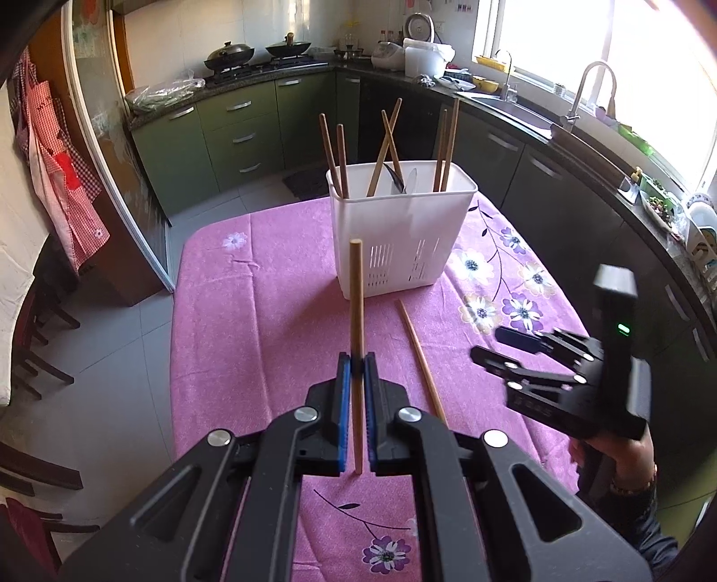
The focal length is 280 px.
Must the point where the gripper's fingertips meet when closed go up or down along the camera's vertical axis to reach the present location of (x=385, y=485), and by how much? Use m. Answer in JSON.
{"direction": "down", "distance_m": 0.158}

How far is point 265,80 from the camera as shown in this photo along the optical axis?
1.173 metres

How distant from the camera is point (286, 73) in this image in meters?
1.195

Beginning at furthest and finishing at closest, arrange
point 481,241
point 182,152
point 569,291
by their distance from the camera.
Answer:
1. point 182,152
2. point 569,291
3. point 481,241

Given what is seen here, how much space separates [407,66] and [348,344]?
142.9 centimetres

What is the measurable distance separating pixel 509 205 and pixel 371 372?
3.346 feet

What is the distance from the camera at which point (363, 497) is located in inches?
8.69

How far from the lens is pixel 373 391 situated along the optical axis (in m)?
0.094

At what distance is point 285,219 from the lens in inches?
17.77

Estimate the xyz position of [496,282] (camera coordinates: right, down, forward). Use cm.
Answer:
(21.5, -1.8, 38.3)

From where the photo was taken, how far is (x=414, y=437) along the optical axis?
73 mm

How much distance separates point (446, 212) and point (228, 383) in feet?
1.002

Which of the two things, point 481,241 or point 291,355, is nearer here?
point 291,355

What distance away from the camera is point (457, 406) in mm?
277

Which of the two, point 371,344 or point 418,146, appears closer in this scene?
point 371,344

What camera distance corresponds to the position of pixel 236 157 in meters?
1.481

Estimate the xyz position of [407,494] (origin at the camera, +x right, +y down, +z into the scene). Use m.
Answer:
(0.053, 0.203, 0.222)

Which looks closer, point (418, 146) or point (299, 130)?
point (418, 146)

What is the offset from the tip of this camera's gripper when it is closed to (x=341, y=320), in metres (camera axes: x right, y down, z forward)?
(-0.017, -0.002, 0.210)

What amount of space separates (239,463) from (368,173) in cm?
27.4

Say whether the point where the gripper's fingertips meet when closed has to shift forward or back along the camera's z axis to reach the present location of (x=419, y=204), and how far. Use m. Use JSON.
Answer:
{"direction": "forward", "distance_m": 0.113}

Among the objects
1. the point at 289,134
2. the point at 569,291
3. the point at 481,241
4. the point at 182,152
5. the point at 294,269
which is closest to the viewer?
the point at 294,269

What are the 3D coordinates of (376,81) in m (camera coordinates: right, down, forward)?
(0.108, -1.104, 1.113)

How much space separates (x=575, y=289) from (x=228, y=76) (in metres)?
2.130

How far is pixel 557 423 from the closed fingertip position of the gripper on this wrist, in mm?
158

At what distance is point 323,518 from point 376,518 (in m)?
0.053

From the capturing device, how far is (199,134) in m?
1.220
